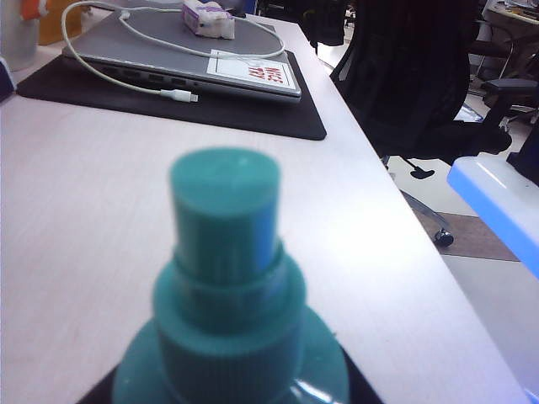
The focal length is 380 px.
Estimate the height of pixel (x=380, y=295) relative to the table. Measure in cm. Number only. 0.0
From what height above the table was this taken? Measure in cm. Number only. 14.5
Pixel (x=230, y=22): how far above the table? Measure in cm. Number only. 4.3
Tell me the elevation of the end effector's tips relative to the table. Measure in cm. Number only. 5.9
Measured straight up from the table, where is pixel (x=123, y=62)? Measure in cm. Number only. 2.3
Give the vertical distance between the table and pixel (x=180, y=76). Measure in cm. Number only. 1.8
